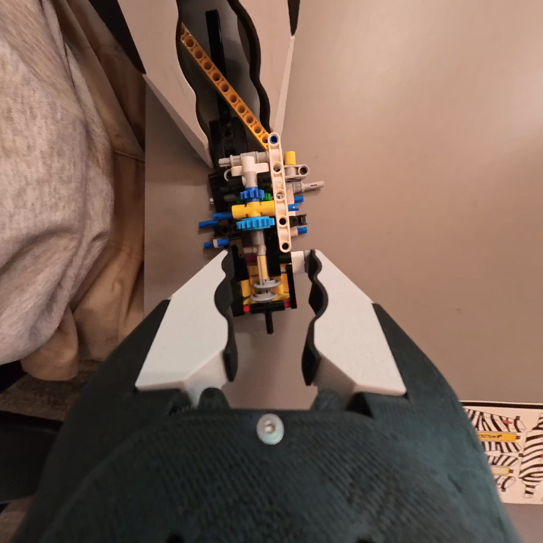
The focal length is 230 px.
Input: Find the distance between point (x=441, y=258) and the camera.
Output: 187mm
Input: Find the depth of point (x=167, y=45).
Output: 112mm
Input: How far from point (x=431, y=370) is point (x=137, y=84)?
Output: 289mm
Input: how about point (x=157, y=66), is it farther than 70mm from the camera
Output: yes
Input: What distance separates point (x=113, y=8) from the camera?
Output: 100mm
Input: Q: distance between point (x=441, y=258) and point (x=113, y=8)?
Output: 249mm
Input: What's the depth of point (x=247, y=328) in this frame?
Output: 197mm
